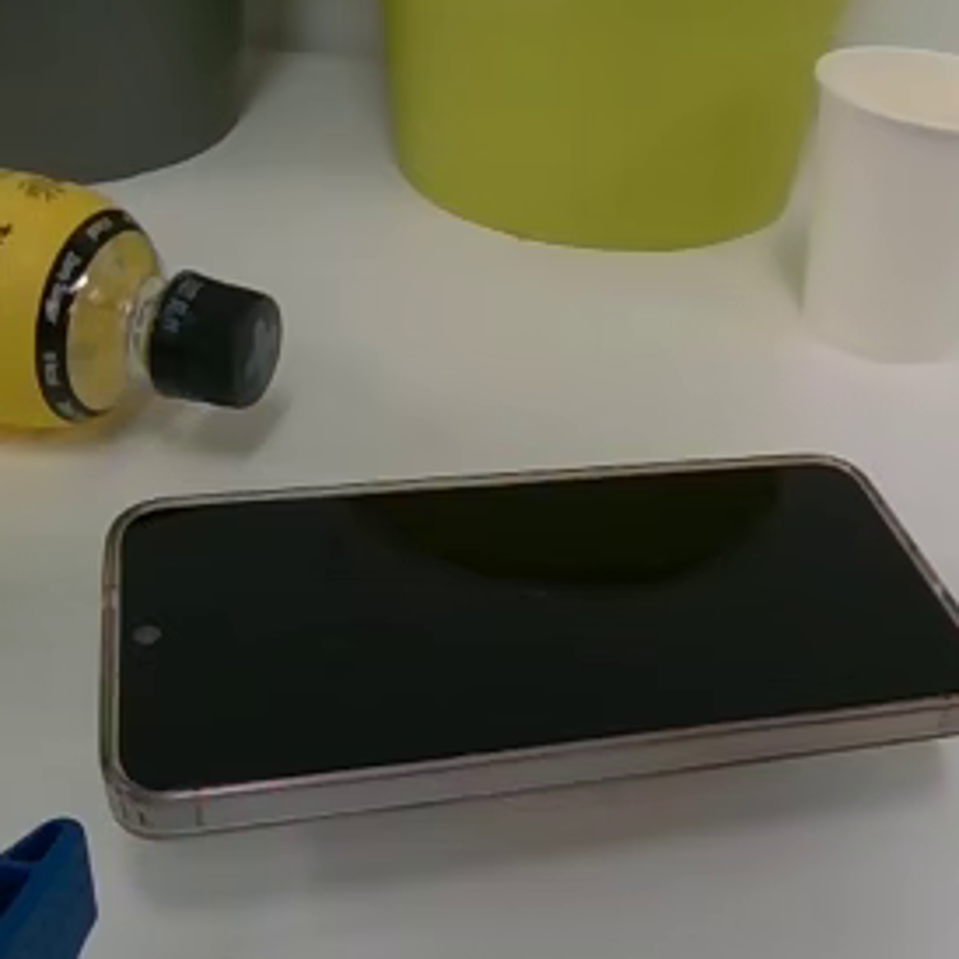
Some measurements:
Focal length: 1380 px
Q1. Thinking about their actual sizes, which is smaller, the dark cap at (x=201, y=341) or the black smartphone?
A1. dark cap

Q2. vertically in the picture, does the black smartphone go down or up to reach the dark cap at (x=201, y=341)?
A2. up

